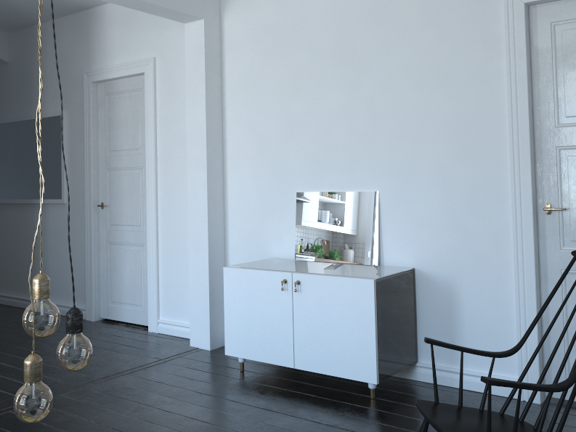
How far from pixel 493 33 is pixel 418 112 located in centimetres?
68

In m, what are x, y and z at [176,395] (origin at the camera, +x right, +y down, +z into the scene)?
(-0.70, 1.12, 4.13)

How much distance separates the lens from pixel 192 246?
5.24 metres

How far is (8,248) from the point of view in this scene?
7.28 m

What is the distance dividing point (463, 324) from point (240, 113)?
2.34 meters

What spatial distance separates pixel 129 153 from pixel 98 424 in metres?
2.98

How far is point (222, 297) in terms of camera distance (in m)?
5.28

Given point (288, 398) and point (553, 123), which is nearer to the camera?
point (553, 123)

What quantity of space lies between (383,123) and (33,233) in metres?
4.39

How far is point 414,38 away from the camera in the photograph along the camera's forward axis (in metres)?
4.18

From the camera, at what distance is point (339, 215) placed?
459cm

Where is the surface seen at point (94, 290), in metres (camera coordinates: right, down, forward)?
(-1.89, 0.73, 6.34)

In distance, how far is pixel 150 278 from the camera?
19.1 ft

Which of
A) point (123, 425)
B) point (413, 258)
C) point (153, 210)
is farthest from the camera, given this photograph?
point (153, 210)

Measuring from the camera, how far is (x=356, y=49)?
4441mm

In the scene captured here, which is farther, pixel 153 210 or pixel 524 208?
pixel 153 210

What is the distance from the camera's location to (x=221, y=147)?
5.23m

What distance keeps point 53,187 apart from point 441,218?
4282mm

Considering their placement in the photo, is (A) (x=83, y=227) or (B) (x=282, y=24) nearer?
(B) (x=282, y=24)

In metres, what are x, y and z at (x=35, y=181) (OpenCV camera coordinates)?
(-2.73, -0.37, 6.87)

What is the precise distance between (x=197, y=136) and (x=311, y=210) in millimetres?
1168

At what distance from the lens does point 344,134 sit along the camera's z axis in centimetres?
455

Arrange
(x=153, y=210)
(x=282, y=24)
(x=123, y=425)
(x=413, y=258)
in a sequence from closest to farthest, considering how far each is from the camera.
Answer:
1. (x=123, y=425)
2. (x=413, y=258)
3. (x=282, y=24)
4. (x=153, y=210)
